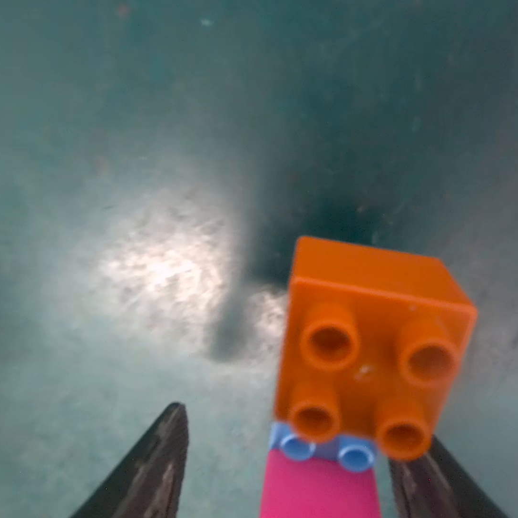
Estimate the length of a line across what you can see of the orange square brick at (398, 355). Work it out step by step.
Real size ≈ 2.9 cm
Edges: (285, 337), (460, 366)
Size in the image = √((460 - 285)² + (366 - 337)²) = 177 px
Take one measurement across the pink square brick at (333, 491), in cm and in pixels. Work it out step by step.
Real size ≈ 2.7 cm
Edges: (263, 491), (376, 491)
Size in the image = 376 - 263 = 113 px
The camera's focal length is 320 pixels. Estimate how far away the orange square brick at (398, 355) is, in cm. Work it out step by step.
Depth = focal length · real size / size in the image = 320 · 2.9 / 177 = 5.2 cm
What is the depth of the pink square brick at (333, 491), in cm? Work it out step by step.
Depth = focal length · real size / size in the image = 320 · 2.7 / 113 = 7.6 cm
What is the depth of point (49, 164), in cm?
9.6
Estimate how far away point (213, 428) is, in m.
0.126
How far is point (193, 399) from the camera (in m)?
0.122
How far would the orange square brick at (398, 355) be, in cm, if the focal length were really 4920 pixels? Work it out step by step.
Depth = focal length · real size / size in the image = 4920 · 2.9 / 177 = 80.6 cm
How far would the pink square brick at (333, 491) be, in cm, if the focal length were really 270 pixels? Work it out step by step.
Depth = focal length · real size / size in the image = 270 · 2.7 / 113 = 6.5 cm
